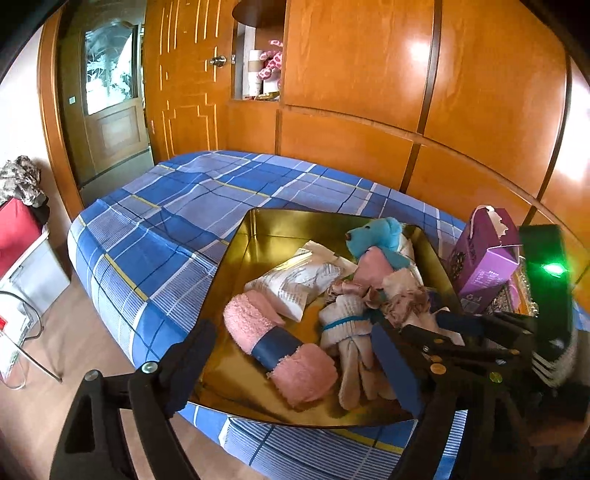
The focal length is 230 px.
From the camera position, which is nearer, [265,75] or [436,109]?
[436,109]

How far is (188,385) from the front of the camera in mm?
74

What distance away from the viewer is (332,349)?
7.91 inches

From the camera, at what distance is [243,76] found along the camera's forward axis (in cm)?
88.7

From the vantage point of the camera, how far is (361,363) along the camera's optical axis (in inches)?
7.32

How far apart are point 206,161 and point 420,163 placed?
1.907ft

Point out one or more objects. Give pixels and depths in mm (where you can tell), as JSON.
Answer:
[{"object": "red bag", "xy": [18, 229]}, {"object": "purple carton", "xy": [483, 254], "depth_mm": 193}, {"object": "blue plush bear", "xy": [380, 236], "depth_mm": 263}, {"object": "white packet", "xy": [299, 284], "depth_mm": 240}, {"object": "blue band", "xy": [280, 347]}, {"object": "gold tin tray", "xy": [236, 258], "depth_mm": 285}]

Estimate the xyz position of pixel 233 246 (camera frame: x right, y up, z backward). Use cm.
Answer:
(-7.4, 1.4, -27.4)

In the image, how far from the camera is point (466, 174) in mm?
405

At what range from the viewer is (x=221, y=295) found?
0.787 ft

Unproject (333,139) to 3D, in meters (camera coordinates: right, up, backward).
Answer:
(0.106, 0.312, -0.538)

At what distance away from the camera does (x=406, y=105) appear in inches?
15.42

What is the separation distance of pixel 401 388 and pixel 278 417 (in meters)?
0.149

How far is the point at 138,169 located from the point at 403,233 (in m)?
3.217

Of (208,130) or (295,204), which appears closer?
(295,204)

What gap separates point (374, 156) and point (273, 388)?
54.9 centimetres

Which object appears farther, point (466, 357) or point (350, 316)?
point (350, 316)

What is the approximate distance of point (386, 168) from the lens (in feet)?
1.698
